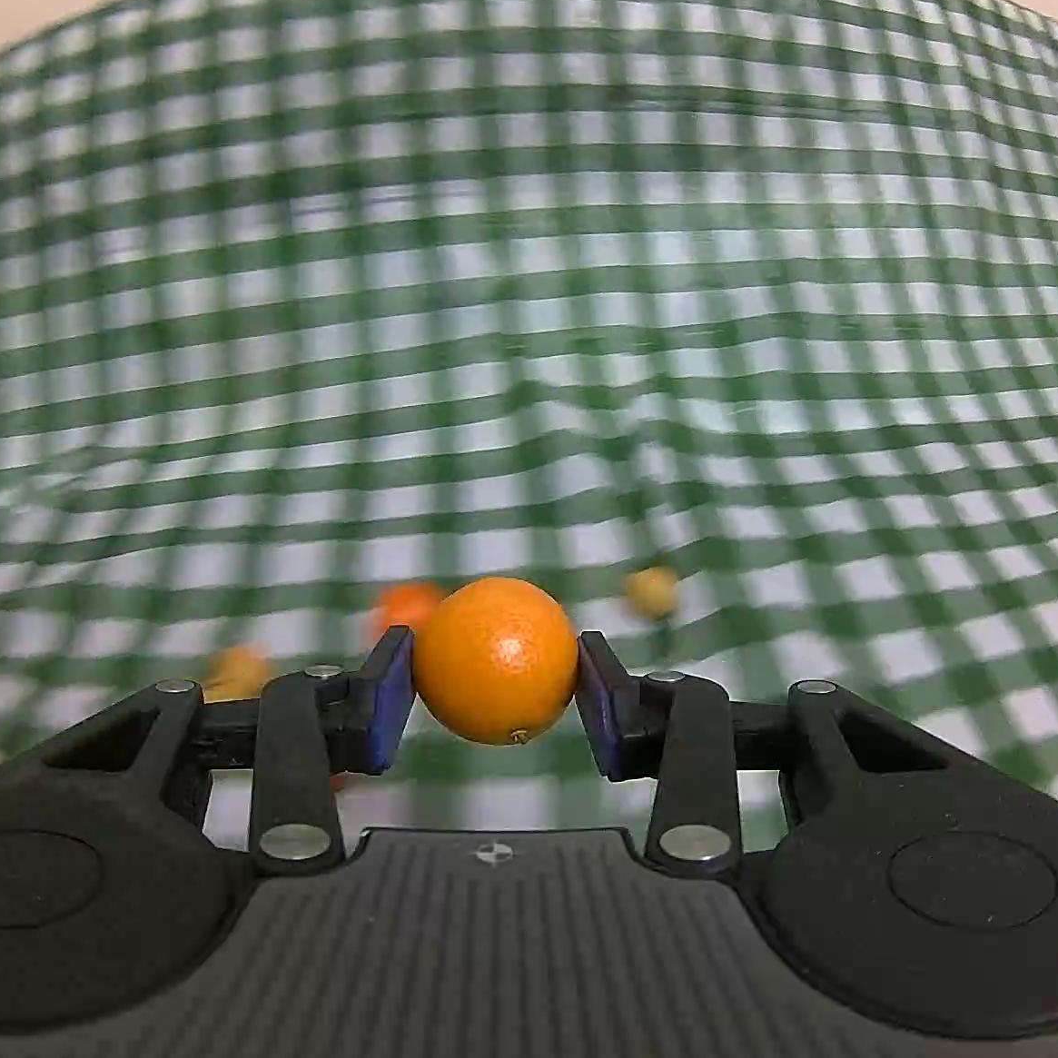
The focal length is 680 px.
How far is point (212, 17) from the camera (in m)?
0.47
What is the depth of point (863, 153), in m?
0.53
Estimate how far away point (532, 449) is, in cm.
46.8
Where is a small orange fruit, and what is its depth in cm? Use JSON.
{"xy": [496, 657], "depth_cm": 12.1}
